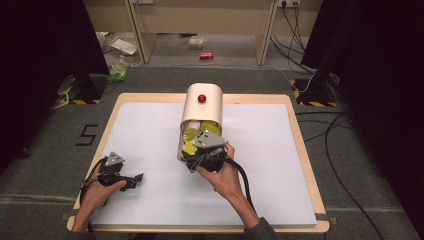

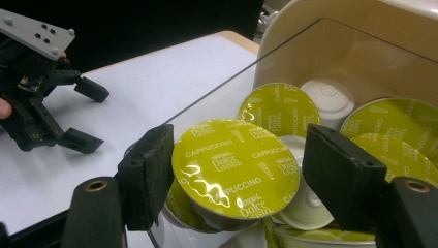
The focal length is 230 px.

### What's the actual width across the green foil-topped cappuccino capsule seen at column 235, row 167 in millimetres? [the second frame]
48

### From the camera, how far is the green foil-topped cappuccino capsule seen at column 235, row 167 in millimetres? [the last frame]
84

